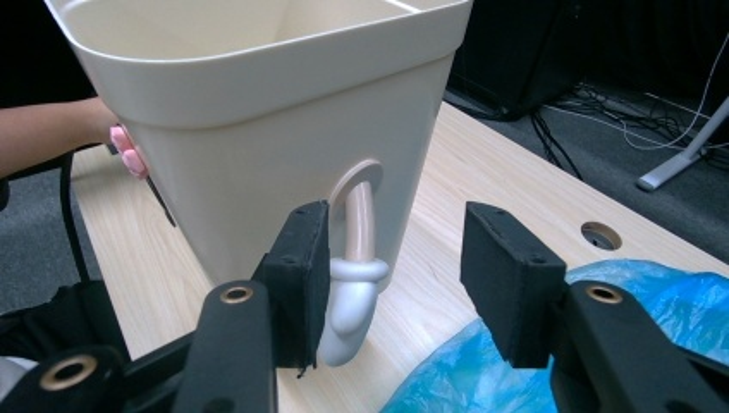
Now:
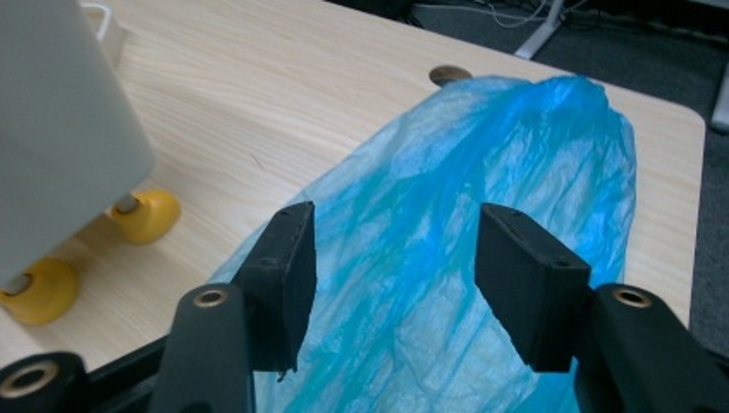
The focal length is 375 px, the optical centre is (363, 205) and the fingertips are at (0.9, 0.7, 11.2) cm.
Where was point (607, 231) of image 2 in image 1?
out of view
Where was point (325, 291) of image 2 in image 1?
[485, 409]
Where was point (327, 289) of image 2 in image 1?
[488, 408]
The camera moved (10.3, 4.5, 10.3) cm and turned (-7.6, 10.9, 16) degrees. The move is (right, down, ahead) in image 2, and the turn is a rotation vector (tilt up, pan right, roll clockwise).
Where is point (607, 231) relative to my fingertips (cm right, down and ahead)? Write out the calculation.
In image 1: out of view, so can't triangulate
Estimated depth ≈ 27.2 cm
Right of the camera ≈ 17.9 cm
Down from the camera ≈ 1.9 cm
Offset = (right, down, depth) − fingertips = (17.9, 1.9, 27.2) − (0.9, 0.7, 11.2) = (17.0, 1.2, 16.0) cm
If I closed now, would that point be between the fingertips? no
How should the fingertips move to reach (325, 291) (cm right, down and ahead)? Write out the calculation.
In image 1: (485, 409)
Lens distortion: small
Corrected for the turn = (485, 409) rotated by (7.6, -10.9, -16) degrees = (445, 313)
Shift in x = 445 − 325 = 120 px
Pixels from centre = 445 − 363 = 82 px
Depth = (focal length × move right − pixels from centre × move ahead) / shift = (375 × 10.3 − 82 × 10.3) / 120 = (3862.5 − 844.6) / 120 = 3017.9 / 120 = 25.1 cm
Right of the camera = (x − centre x) × depth / focal length = (325 − 363) × 25.1 / 375 = -2.5 cm
Down from the camera = (y − centre y) × depth / focal length = (291 − 205) × 25.1 / 375 = 5.8 cm
Offset = (right, down, depth) − fingertips = (-2.5, 5.8, 25.1) − (0.9, 0.7, 11.2) = (-3.4, 5.1, 13.9) cm
If I closed now, would that point be between the fingertips? no
